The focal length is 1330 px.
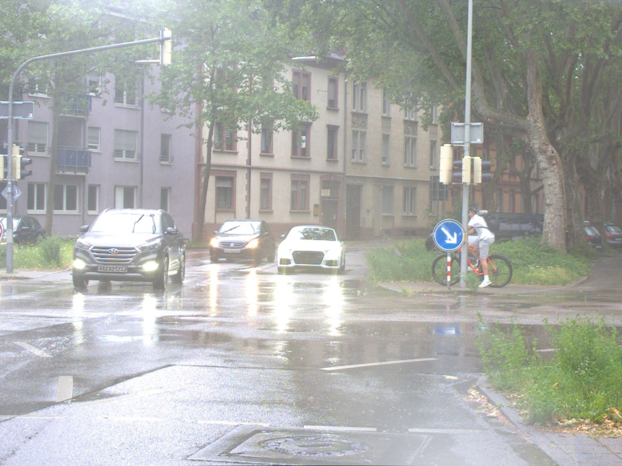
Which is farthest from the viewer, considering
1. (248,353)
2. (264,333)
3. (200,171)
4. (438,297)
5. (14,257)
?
(200,171)

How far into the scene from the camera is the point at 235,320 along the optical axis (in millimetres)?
17540

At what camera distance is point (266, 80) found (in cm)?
6836

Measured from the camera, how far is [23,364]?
29.8m

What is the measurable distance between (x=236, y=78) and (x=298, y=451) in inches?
2370

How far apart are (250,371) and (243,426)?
2981 mm

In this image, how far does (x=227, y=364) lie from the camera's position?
41.2ft

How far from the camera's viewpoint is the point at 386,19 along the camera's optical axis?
1879 inches

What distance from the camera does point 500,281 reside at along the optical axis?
99.2 feet

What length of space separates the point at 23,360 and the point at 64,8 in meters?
23.9

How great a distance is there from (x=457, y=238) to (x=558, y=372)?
54.5 feet

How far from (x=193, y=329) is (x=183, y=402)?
609cm

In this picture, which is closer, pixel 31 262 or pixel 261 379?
pixel 261 379

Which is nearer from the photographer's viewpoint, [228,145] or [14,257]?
[14,257]

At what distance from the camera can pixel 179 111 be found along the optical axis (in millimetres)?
70709

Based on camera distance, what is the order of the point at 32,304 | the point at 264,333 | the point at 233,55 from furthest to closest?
the point at 233,55 > the point at 32,304 > the point at 264,333

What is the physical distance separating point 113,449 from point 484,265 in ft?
75.5

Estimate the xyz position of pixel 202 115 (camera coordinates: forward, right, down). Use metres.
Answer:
(72.50, -5.92, -6.35)

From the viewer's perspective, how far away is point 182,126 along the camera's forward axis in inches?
2793

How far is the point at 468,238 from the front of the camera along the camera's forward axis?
27638 mm

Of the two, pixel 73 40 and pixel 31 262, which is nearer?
pixel 31 262

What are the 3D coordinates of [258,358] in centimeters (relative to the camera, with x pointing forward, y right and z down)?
(1333, -53, 125)

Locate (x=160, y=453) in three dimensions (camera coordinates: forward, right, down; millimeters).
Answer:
(8199, -929, 1351)
